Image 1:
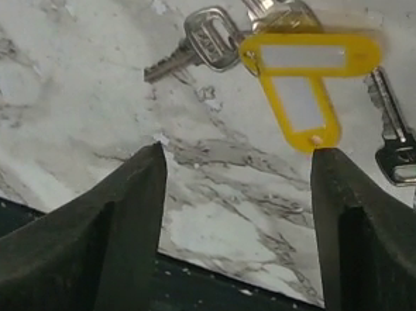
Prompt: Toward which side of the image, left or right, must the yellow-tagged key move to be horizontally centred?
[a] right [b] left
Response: [b]

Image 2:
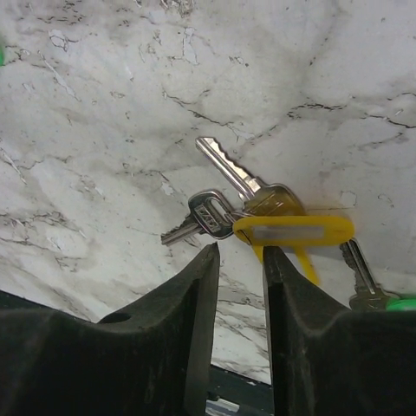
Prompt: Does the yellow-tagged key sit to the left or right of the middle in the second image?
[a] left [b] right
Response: [b]

